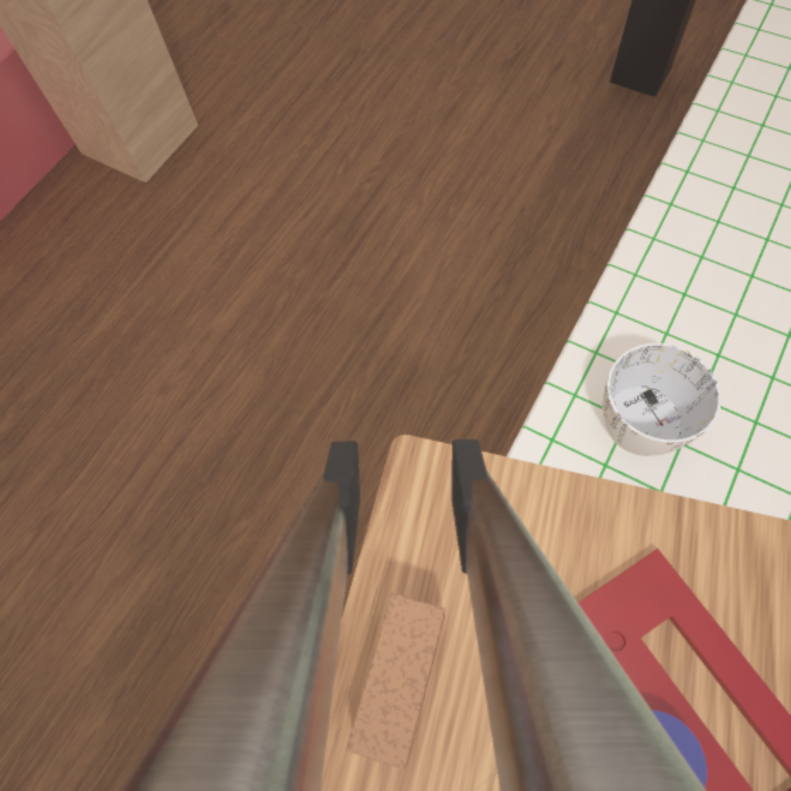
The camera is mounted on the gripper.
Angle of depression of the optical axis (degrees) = 65 deg
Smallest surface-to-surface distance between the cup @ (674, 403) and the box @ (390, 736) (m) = 0.16 meters
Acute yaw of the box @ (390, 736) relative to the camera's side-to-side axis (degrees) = 74 deg
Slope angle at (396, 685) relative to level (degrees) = 0 deg
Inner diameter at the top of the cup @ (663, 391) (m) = 0.07 meters
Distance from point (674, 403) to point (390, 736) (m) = 0.30 meters
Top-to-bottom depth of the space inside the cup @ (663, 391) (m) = 0.05 meters
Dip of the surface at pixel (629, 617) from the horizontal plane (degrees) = 0 deg
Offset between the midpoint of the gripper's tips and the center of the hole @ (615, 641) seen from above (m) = 0.12 meters
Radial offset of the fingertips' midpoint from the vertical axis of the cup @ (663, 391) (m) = 0.21 meters
